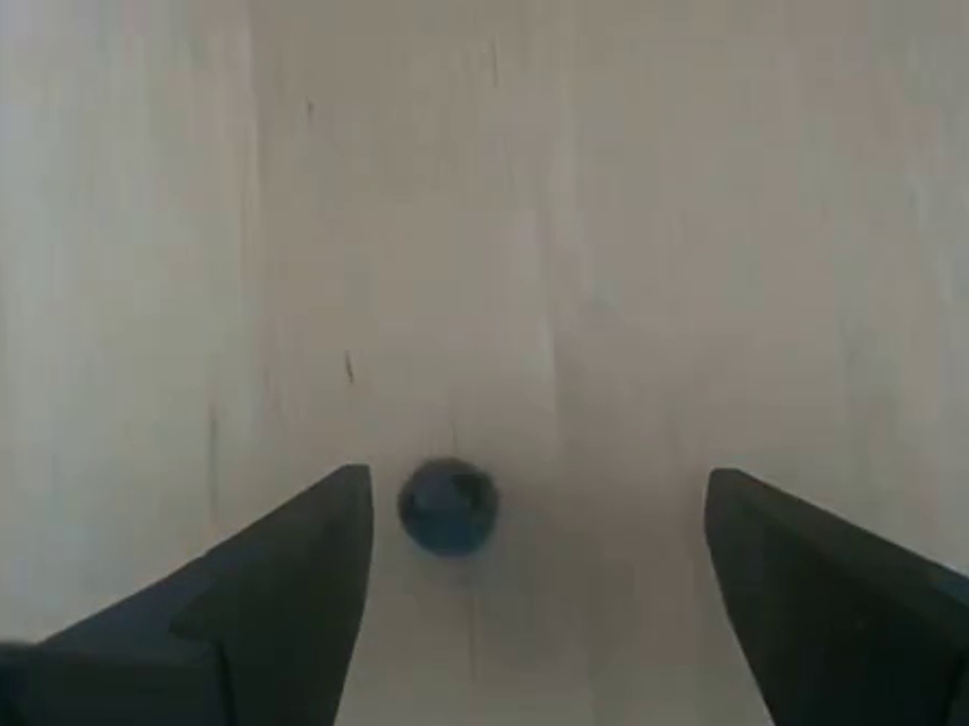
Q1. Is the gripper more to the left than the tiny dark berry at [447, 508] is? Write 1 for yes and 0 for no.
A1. 0

